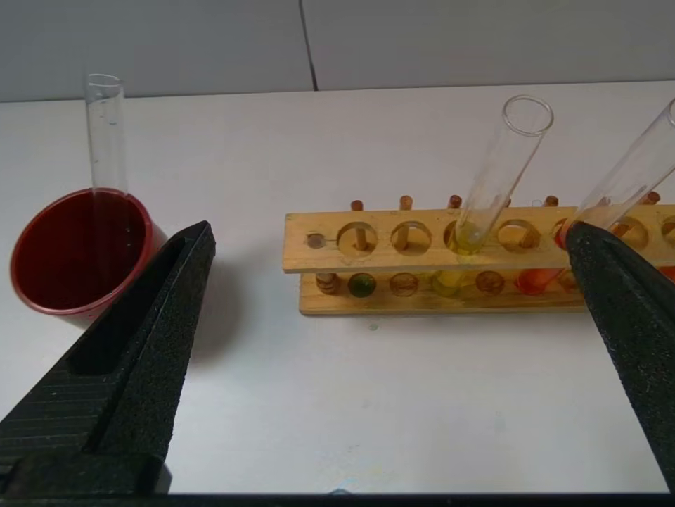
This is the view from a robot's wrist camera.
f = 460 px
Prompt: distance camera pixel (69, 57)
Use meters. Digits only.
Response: 0.407

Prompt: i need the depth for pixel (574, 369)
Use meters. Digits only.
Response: 0.301

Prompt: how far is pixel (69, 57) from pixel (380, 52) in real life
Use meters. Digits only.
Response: 0.276

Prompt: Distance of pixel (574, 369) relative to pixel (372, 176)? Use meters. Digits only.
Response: 0.213

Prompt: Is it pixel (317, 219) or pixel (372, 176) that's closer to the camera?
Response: pixel (317, 219)

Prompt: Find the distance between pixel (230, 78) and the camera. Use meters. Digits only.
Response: 0.423

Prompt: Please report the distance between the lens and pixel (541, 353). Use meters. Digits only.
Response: 0.308

